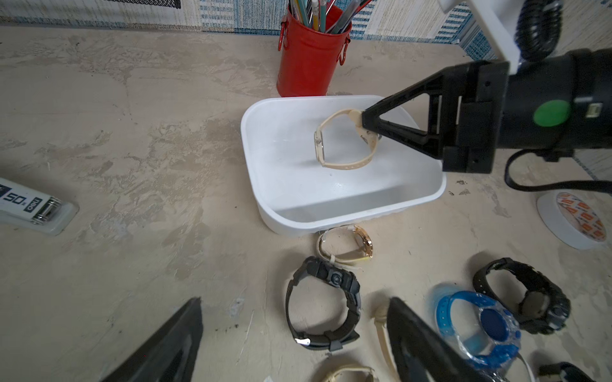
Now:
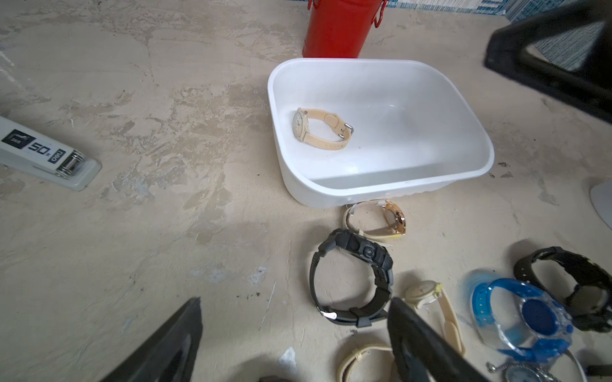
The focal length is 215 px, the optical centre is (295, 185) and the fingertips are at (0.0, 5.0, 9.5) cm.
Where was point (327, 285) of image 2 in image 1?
[303, 311]
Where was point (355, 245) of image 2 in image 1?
[324, 273]
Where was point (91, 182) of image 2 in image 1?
[68, 226]
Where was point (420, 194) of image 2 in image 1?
[388, 216]
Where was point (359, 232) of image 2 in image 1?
[330, 258]
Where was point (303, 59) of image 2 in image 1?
[274, 99]
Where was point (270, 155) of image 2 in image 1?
[246, 188]
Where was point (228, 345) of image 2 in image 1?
[207, 380]
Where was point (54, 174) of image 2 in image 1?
[30, 222]
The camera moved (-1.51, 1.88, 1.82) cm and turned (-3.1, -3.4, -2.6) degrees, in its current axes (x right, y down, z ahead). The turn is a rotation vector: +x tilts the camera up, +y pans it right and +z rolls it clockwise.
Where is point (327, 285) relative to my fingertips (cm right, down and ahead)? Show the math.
In image 1: (303, 311)
Lens distortion: small
With the camera's turn undone = (303, 311) rotated by (3.1, 3.4, 2.6) degrees = (310, 297)
Shift in x = 310 - 327 = -17 px
Pixels from centre = 310 - 295 = 15 px
Depth = (focal length * move right - pixels from centre * move ahead) / shift = (215 * (-1.51) - 15 * 1.82) / (-17) = (-324.65 - 27.3) / (-17) = -351.95 / (-17) = 20.7 cm
Right of the camera ≈ 3.1 cm
Down from the camera ≈ 9.1 cm
From the fingertips = (right, down, depth) - fingertips = (3.1, 9.1, 20.7) - (0.0, 5.0, 9.5) = (3.1, 4.1, 11.2) cm
Between the fingers? no
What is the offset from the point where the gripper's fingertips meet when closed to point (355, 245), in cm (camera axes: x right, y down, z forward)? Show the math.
In image 1: (324, 273)
Lens distortion: small
With the camera's turn undone = (324, 273) rotated by (3.1, 3.4, 2.6) degrees = (333, 262)
Shift in x = 333 - 355 = -22 px
Pixels from centre = 333 - 295 = 38 px
Depth = (focal length * move right - pixels from centre * move ahead) / shift = (215 * (-1.51) - 38 * 1.82) / (-22) = (-324.65 - 69.16) / (-22) = -393.81 / (-22) = 17.9 cm
Right of the camera ≈ 5.0 cm
Down from the camera ≈ 4.7 cm
From the fingertips = (right, down, depth) - fingertips = (5.0, 4.7, 17.9) - (0.0, 5.0, 9.5) = (5.0, -0.3, 8.4) cm
Between the fingers? no
